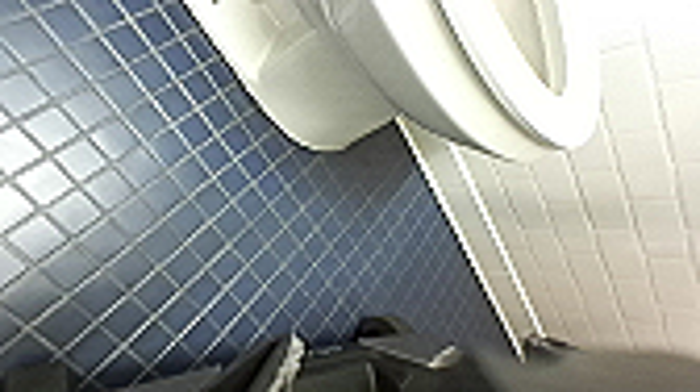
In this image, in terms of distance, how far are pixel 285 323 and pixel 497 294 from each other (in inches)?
28.24

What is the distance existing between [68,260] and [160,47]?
1.121 feet

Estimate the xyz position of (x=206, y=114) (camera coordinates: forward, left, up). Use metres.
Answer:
(0.621, 0.231, 0.153)

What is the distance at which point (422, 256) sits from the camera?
95.0 centimetres

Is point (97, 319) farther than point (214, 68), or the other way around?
point (214, 68)

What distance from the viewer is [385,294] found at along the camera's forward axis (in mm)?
854

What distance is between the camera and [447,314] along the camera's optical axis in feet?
3.29

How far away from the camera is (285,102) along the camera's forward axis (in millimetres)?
622

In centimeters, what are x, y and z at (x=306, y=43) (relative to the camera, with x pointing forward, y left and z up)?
(53.0, 5.5, 23.2)

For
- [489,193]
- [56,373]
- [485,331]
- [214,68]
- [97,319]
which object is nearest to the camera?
[56,373]

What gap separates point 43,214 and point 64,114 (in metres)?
0.14

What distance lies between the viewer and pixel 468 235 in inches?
41.11

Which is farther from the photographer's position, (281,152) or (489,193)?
(489,193)

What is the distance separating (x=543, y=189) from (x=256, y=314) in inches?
25.84

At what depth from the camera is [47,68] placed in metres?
0.50

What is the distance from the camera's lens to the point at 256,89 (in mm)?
644

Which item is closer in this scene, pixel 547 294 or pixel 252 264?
pixel 252 264

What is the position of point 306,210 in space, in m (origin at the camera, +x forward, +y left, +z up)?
(0.732, 0.076, -0.008)

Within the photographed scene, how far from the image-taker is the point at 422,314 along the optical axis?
0.93 metres

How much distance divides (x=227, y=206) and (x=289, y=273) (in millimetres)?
171

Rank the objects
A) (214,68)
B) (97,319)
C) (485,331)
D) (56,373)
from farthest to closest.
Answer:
(485,331), (214,68), (97,319), (56,373)

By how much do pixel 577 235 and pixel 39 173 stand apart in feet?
3.29

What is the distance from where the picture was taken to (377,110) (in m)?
0.57
